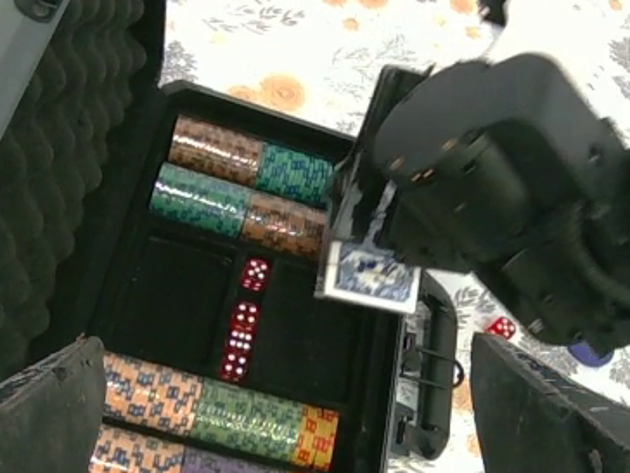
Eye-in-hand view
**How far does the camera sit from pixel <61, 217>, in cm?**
37.4 centimetres

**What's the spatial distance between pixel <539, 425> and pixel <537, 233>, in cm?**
15.4 centimetres

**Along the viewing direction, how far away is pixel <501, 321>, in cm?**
54.9 centimetres

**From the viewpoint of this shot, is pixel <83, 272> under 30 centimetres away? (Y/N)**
N

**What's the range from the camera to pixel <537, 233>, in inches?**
9.9 inches

